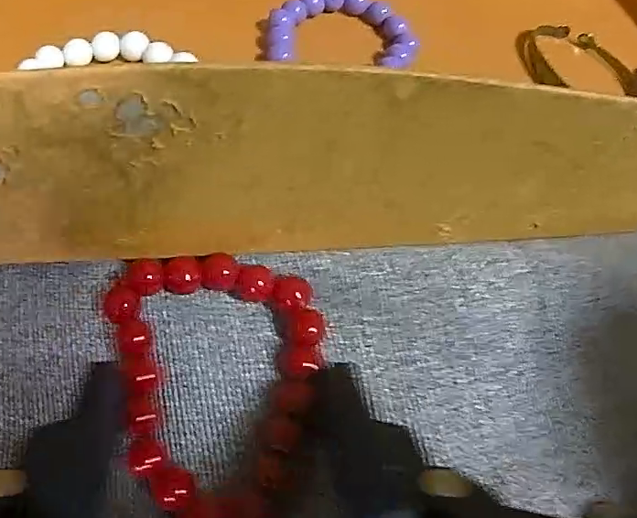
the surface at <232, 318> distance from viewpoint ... 134 millimeters
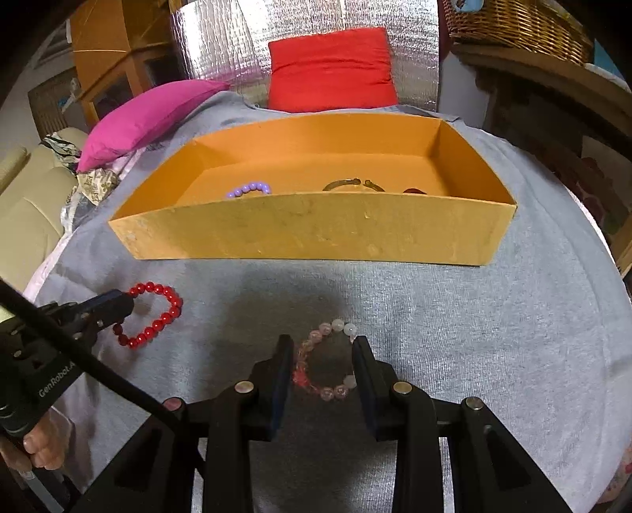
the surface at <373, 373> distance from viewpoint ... 86 millimeters
